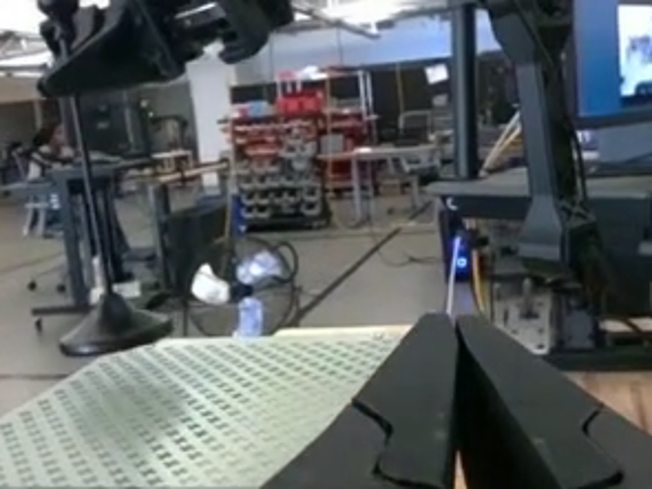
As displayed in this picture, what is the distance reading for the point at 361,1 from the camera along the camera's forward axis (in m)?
4.332

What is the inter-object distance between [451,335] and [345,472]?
0.038 m

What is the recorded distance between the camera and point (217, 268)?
3766 mm

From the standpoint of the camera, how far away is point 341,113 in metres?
4.512

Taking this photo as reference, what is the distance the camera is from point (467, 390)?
0.086m

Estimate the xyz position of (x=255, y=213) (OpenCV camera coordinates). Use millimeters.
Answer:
(-430, -195, 4528)

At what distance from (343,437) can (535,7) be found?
0.681 m

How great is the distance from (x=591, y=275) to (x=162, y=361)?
42.3cm

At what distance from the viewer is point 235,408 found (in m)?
0.423

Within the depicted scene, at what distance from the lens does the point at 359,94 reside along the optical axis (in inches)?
177.71

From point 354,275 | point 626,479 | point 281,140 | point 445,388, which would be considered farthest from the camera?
point 281,140

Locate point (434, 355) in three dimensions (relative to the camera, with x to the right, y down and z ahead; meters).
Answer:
(0.014, 0.014, 0.089)

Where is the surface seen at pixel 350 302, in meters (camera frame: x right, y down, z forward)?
(0.119, 0.261, 3.289)

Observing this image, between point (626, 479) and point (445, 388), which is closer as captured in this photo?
point (626, 479)

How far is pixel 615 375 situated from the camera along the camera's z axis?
562 millimetres

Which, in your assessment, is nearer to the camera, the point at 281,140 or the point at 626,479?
the point at 626,479

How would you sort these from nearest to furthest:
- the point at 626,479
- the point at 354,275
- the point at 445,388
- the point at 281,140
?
the point at 626,479, the point at 445,388, the point at 354,275, the point at 281,140

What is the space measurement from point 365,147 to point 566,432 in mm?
4483

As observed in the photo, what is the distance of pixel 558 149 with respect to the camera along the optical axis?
679mm

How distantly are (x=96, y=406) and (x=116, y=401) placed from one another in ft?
0.037

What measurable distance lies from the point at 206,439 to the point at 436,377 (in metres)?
0.330

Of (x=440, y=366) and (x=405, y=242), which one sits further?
(x=405, y=242)

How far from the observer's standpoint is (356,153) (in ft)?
14.790
